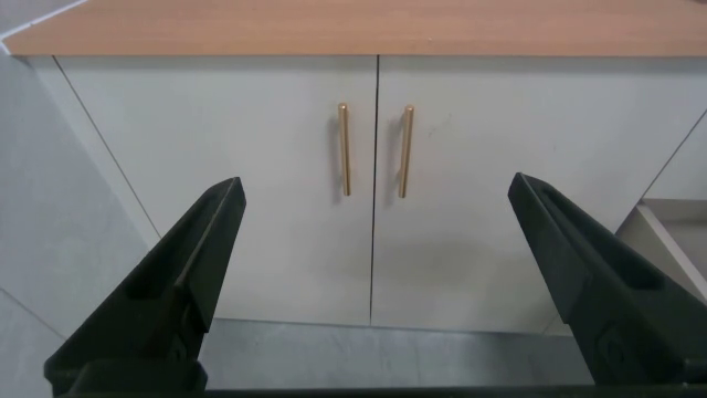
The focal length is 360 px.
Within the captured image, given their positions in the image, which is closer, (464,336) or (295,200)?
(295,200)

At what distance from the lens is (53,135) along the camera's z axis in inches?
17.50

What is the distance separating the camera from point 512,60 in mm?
379

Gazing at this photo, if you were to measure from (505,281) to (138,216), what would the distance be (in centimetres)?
64.2

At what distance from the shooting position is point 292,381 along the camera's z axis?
0.823 m

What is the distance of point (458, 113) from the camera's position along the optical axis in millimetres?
426

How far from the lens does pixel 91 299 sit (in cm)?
53.5

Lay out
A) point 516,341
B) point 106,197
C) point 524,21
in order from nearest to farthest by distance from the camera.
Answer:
point 524,21
point 106,197
point 516,341

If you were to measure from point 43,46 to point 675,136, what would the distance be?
0.731m

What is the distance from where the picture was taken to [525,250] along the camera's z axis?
1.937 feet

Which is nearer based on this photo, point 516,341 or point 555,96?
point 555,96

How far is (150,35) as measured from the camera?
379 millimetres

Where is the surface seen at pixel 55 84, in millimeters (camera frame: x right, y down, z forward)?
(-352, -139, 423)

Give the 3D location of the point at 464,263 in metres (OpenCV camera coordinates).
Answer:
(0.191, 0.106, 0.618)

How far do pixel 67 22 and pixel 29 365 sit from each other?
1.362 ft

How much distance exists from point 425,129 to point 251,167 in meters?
0.243

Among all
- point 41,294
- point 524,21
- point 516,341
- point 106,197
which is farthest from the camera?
point 516,341

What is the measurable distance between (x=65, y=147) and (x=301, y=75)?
0.328 meters

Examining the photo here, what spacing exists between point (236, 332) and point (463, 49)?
0.813 meters

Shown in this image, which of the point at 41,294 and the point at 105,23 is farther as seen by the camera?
the point at 41,294

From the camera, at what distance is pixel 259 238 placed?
23.95 inches

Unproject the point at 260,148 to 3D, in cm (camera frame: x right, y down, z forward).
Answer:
(-12.4, -7.1, 48.2)

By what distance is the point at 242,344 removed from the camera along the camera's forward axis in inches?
34.34
